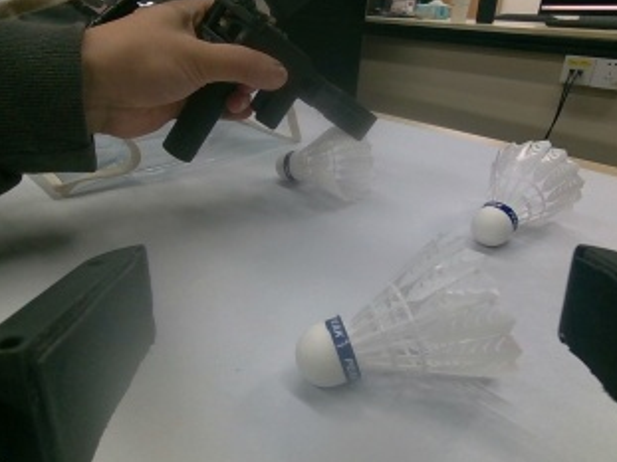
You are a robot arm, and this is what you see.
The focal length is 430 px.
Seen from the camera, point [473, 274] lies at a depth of 159 mm.
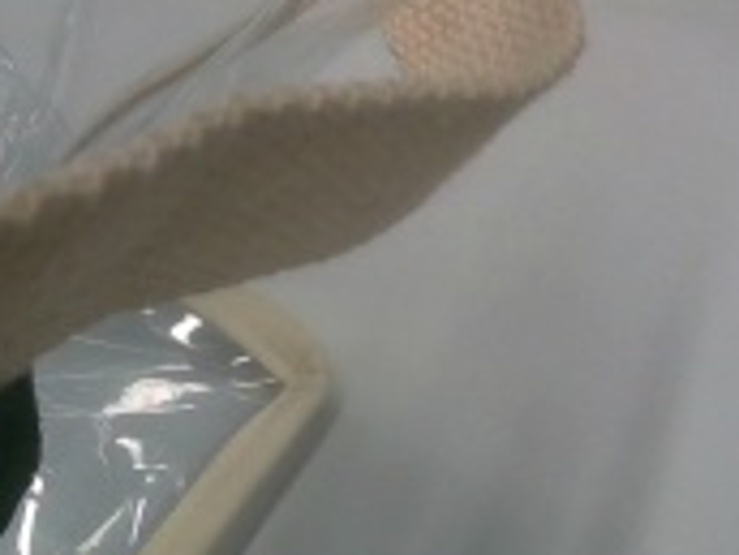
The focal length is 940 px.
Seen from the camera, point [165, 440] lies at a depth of 174 mm.
